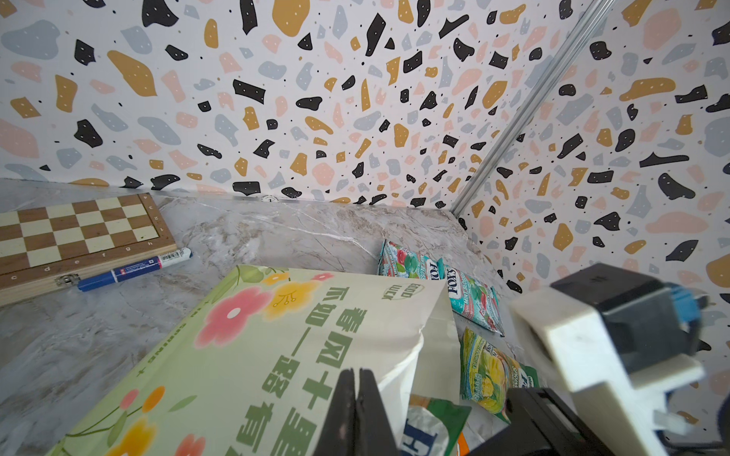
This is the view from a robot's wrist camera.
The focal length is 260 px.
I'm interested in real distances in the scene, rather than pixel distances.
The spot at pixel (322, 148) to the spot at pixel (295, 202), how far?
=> approx 136 mm
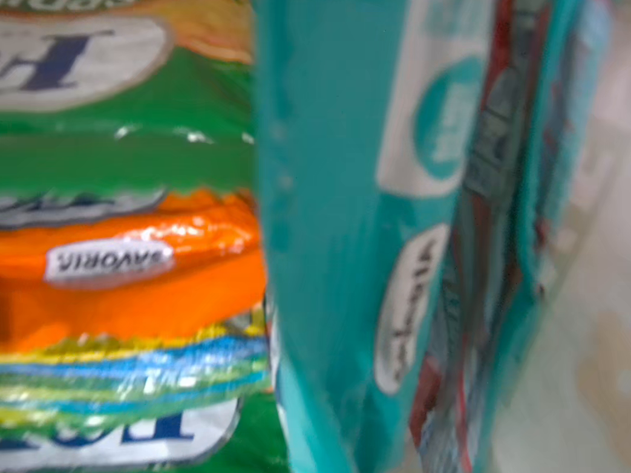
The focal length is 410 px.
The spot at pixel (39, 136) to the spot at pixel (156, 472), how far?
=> approx 79 mm
